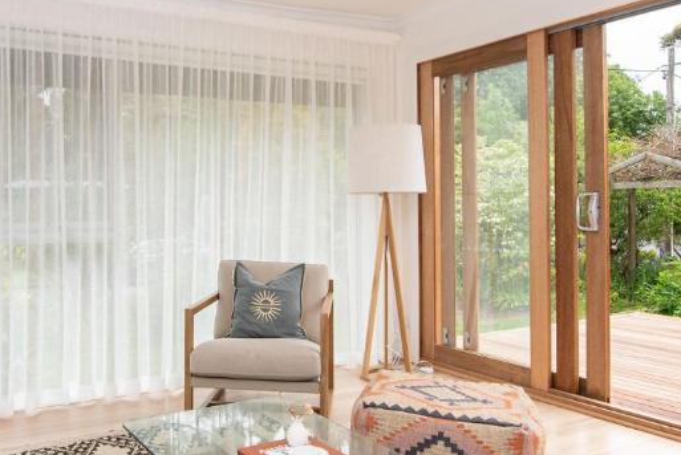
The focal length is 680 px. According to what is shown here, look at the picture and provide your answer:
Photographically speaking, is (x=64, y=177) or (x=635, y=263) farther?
(x=635, y=263)

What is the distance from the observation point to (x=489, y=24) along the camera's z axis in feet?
14.6

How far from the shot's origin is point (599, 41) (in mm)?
3965

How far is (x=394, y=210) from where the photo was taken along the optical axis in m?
5.07

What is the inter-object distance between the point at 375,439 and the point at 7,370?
2.17 m

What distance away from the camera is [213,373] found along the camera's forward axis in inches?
135

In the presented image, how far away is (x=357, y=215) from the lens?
4.93 meters

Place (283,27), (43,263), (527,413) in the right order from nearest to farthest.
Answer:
(527,413) → (43,263) → (283,27)

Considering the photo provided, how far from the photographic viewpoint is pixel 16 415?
3656mm

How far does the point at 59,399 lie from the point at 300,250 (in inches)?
70.9

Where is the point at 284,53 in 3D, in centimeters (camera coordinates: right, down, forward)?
(-39, -118, 458)

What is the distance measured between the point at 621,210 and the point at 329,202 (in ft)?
6.42

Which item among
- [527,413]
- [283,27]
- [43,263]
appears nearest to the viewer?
[527,413]

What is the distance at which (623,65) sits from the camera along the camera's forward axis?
446cm

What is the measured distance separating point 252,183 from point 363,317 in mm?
1306

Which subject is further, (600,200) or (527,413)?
(600,200)

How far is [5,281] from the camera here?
11.9ft

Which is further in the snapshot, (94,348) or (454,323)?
(454,323)

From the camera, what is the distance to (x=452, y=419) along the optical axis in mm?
2724

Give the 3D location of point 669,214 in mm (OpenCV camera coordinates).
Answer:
(2138, -93, 4763)

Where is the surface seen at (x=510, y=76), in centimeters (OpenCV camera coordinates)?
(106, -96, 446)

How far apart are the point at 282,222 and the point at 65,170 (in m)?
1.45

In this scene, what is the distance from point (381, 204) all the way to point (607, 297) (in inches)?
60.4
